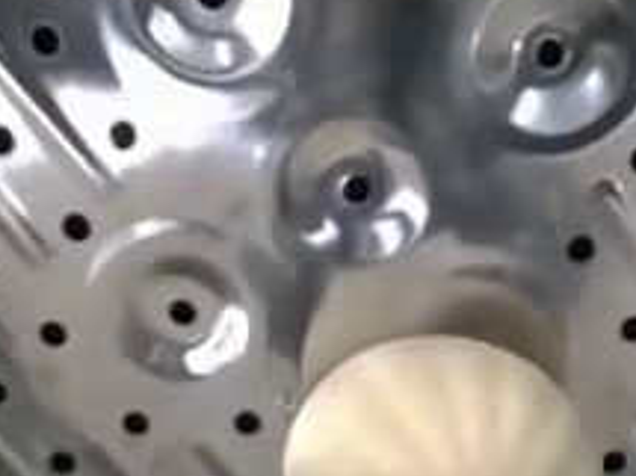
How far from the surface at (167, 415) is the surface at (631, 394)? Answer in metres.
0.113 meters.

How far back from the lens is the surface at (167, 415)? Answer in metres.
0.242 meters.

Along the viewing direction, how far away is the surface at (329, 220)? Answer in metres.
0.222 meters.

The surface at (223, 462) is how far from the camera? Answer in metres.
0.246 meters.

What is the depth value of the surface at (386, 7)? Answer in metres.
0.206 meters.

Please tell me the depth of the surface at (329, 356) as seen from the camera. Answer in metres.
0.234 meters.

